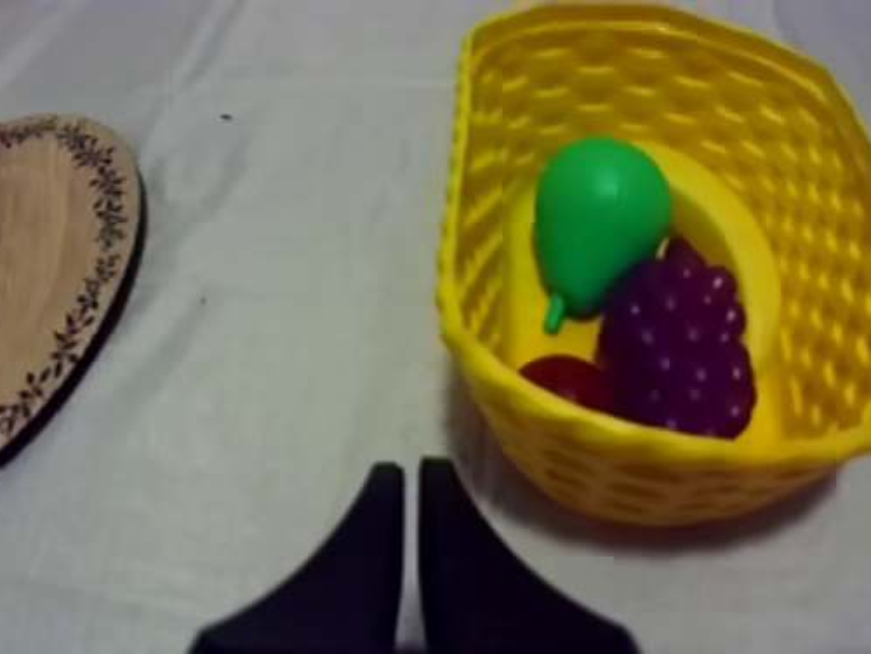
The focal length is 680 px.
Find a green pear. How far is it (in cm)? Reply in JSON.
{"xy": [602, 218], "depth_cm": 27.8}
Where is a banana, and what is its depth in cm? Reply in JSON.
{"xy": [729, 228], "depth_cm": 30.4}
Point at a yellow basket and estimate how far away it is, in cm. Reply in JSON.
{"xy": [852, 261], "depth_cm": 24.7}
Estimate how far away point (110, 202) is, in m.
0.357
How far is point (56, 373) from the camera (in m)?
0.293
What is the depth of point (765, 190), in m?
0.311
